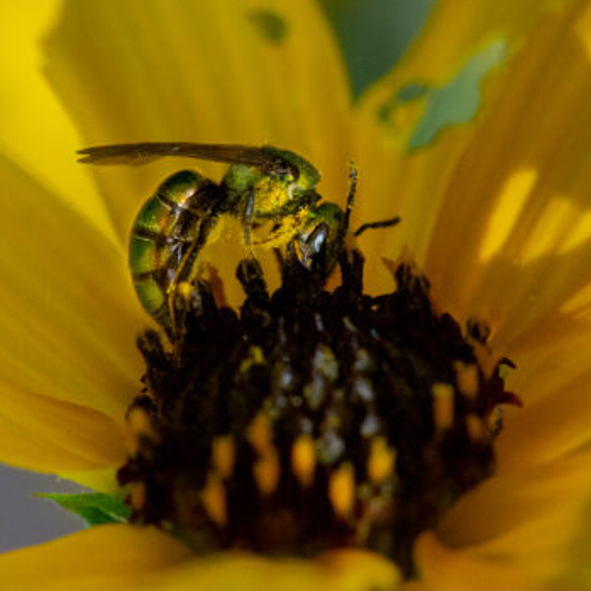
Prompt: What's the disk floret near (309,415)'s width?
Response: 12 mm

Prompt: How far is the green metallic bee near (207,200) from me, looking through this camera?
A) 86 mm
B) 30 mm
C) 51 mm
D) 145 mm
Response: A) 86 mm

